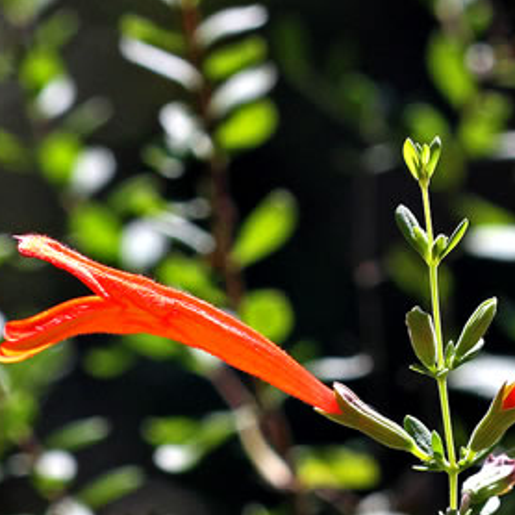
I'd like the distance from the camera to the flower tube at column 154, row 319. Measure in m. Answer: 0.178 m
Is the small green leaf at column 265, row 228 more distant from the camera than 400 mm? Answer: no
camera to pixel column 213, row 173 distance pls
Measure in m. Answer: 0.216 m
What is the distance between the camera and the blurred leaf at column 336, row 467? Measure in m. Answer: 0.225 m
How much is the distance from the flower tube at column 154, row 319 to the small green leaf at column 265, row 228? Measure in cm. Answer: 4.4 cm
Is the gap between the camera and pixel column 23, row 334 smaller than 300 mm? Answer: yes
